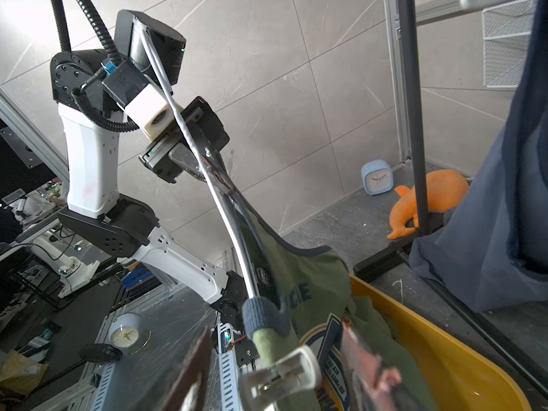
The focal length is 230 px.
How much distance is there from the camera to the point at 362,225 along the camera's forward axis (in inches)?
27.56

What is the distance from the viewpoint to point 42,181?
71.3 centimetres

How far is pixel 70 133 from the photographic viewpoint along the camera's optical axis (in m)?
0.327

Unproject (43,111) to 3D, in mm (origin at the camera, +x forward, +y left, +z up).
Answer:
(564, 552, 210)

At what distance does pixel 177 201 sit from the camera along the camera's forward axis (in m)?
0.758

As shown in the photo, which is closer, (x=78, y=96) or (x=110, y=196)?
(x=78, y=96)

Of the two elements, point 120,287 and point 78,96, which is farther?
point 120,287

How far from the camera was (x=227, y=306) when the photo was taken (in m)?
0.522

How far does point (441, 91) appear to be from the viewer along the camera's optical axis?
26.05 inches

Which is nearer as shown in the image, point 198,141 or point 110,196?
point 198,141

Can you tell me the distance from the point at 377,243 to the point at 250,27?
25.09 inches

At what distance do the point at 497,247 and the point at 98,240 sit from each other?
56.3 cm

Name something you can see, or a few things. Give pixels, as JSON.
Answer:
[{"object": "white clothespin", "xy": [281, 371]}]

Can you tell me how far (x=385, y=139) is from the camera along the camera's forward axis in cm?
86.0

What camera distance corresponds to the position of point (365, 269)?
542mm

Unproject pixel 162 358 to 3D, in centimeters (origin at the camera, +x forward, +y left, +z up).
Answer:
(63.2, 30.2, -38.9)

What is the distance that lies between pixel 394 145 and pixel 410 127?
1.655 ft

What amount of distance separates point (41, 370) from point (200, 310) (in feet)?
7.142
